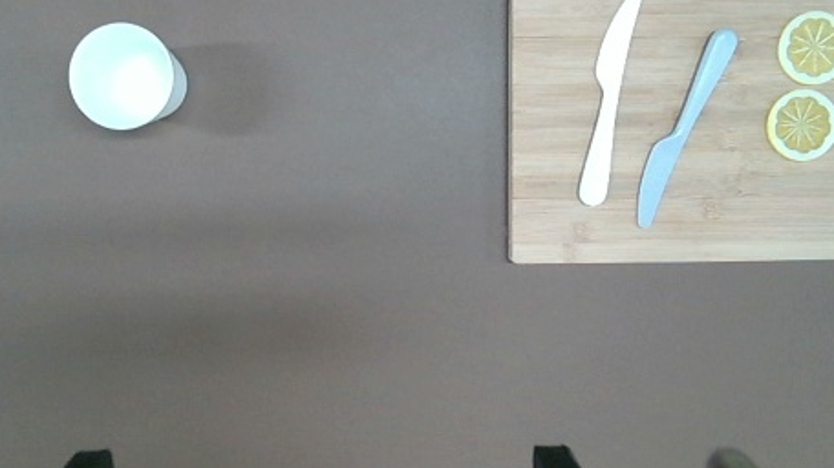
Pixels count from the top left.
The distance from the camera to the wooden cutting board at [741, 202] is 59.0 cm.
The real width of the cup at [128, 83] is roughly 8.0 cm.
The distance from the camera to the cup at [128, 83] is 52.5 cm.
